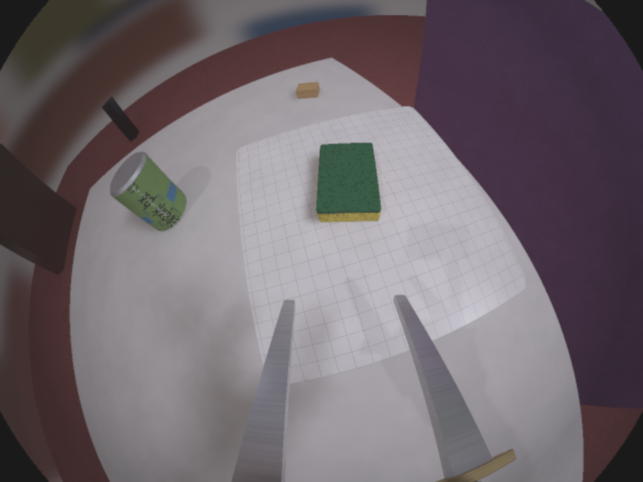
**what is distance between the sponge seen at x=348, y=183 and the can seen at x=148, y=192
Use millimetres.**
Roughly 252 mm in a straight line.

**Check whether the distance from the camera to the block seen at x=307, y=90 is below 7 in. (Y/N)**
N

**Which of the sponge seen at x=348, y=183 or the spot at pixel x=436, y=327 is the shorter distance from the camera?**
Closer: the spot at pixel x=436, y=327

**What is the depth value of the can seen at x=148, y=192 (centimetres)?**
Approximately 22.5 cm.

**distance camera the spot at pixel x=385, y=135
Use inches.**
Close to 12.2 in.

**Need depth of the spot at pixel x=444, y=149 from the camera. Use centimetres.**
Roughly 28.8 cm.

